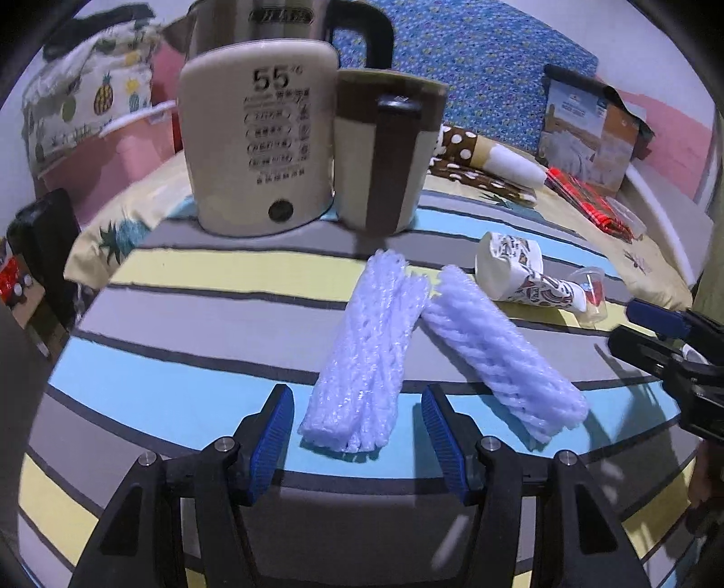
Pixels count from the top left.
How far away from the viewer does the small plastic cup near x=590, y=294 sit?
Approx. 17.6cm.
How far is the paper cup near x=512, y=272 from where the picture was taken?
Approx. 15.6cm.
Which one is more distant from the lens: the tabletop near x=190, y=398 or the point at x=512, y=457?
The tabletop near x=190, y=398.
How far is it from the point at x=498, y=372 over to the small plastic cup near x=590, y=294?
Approx. 14.5cm.
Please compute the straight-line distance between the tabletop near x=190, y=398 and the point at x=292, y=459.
Approx. 6.1cm.
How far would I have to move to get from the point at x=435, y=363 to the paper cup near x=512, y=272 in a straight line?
Approx. 7.7cm.
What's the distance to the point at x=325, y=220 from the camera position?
Approx. 23.7cm.
